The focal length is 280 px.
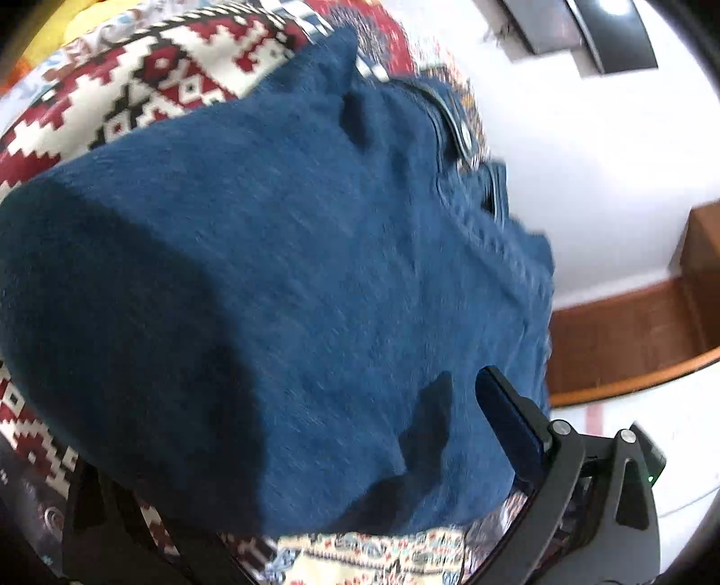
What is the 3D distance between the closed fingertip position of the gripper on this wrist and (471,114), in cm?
48.5

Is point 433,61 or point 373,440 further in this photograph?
point 433,61

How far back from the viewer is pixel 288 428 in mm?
65

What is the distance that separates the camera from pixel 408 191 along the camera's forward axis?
111 millimetres

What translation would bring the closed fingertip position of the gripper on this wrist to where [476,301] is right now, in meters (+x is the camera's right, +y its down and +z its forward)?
(0.063, -0.028, 0.011)

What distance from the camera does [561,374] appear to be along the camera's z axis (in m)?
1.589

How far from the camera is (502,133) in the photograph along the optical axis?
109.2cm

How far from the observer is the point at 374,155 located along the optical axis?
0.099 m

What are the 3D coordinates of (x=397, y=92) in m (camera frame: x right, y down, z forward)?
(0.016, -0.090, 0.102)

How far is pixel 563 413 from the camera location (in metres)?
1.010

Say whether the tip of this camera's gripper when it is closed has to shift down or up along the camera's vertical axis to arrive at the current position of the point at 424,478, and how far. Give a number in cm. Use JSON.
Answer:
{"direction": "down", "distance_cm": 4.3}

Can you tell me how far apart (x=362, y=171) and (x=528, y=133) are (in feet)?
4.798

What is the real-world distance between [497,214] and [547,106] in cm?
131.1

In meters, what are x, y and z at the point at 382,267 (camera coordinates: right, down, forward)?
(0.007, -0.008, 0.098)

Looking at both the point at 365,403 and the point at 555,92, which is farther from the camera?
the point at 555,92

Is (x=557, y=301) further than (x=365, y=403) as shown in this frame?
Yes

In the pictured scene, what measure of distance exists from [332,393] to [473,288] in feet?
0.329

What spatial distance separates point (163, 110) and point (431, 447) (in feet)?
0.533

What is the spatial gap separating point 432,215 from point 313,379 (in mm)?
93

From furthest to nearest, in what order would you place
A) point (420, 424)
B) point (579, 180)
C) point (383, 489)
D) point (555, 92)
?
point (579, 180) → point (555, 92) → point (420, 424) → point (383, 489)

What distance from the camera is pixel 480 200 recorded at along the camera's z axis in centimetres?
19.4

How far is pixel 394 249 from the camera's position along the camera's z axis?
0.103 m

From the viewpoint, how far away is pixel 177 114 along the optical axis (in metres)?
0.063

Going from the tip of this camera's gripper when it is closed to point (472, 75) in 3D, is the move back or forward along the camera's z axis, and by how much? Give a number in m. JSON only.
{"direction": "forward", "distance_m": 0.766}

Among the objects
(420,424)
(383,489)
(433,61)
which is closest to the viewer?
(383,489)

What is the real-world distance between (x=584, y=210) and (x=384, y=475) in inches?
74.50

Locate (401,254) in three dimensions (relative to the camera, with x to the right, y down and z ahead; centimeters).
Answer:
(1.6, -1.4, 10.6)
